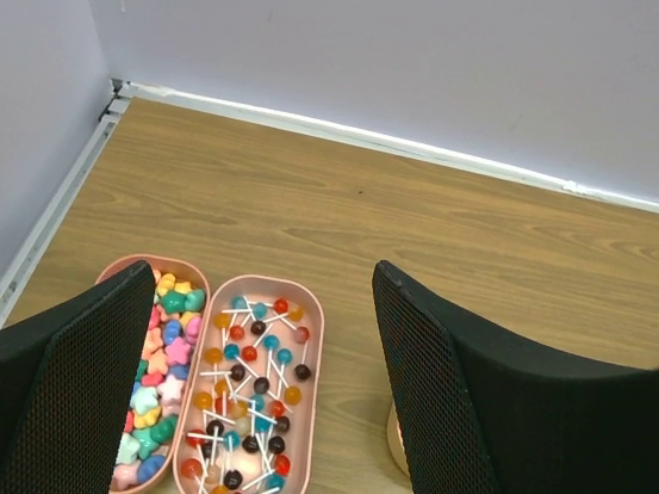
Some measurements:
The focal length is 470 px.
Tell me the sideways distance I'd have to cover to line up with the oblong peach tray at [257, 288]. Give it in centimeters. 1.5 cm left.
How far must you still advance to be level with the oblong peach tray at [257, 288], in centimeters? That'd be 14.8 cm.
